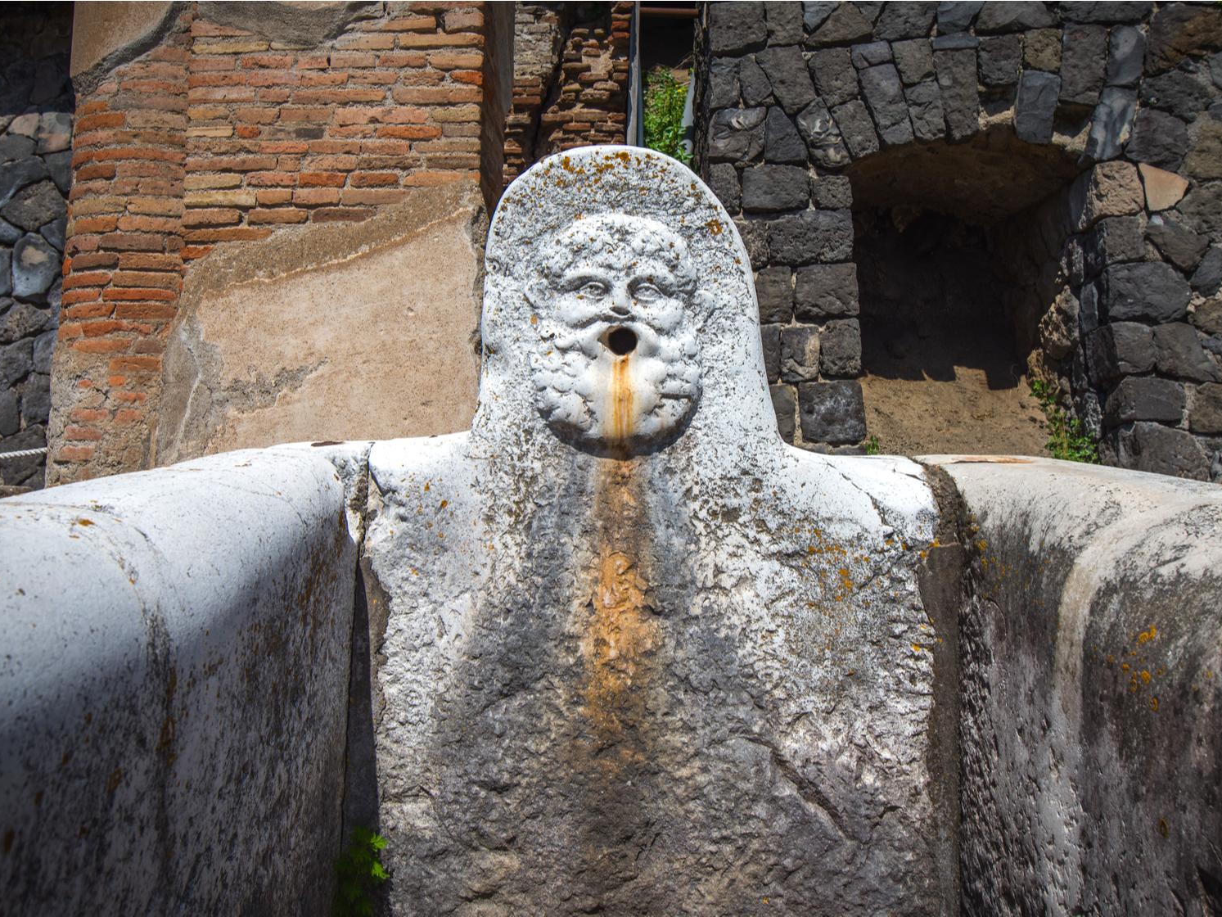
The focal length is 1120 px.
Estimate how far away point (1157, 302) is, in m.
2.52
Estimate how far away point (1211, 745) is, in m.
0.83
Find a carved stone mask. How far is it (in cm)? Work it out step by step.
Position in the image: (615, 333)
Edges: (611, 215), (617, 454)
Apparent size = √((617 − 611)² + (454 − 215)²) = 239 px
Actual size ≈ 23.4 cm
Depth = focal length × actual size ÷ apparent size = 1120 × 23.4 ÷ 239 = 109.7 cm
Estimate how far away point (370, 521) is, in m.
1.10
